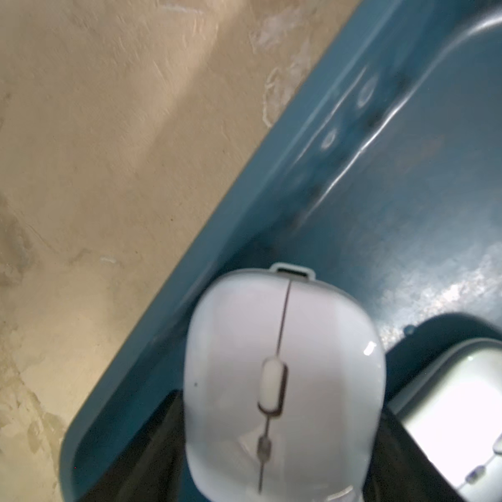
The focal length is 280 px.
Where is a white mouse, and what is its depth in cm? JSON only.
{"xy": [285, 361], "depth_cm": 7.3}
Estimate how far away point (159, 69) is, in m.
0.112
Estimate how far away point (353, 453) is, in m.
0.073
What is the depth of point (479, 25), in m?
0.086
